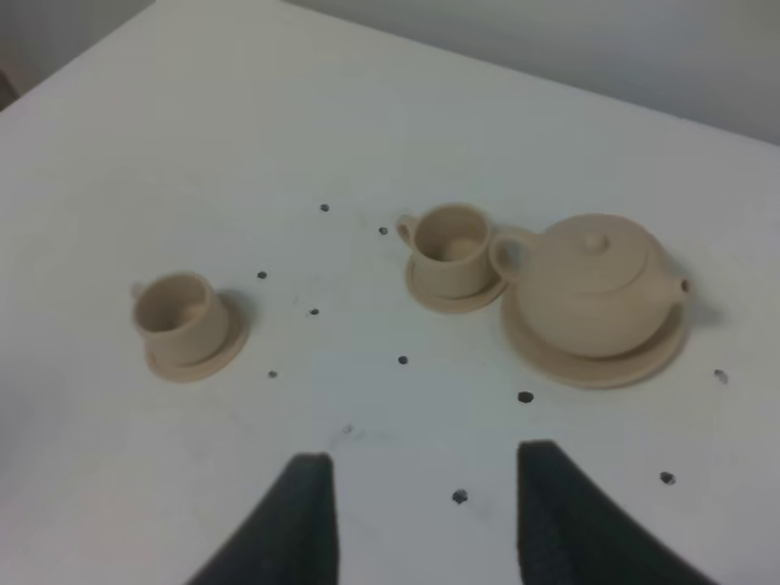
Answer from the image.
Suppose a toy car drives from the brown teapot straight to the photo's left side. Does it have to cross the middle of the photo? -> yes
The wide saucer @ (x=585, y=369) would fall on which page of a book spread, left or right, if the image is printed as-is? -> right
